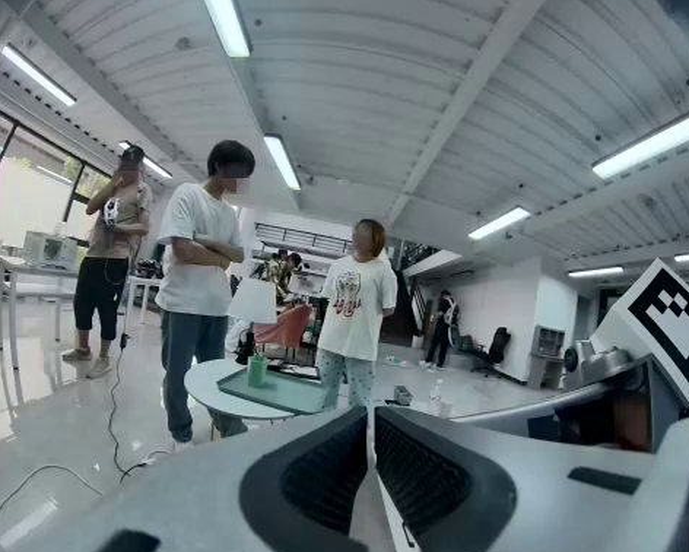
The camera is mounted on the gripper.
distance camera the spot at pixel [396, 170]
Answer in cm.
288.8 cm
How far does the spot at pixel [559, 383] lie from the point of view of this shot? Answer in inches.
119.9 in
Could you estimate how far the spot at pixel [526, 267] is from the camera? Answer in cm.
403.1 cm
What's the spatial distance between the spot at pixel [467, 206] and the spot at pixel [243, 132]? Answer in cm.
339.4 cm
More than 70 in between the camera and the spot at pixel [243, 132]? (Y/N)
Y
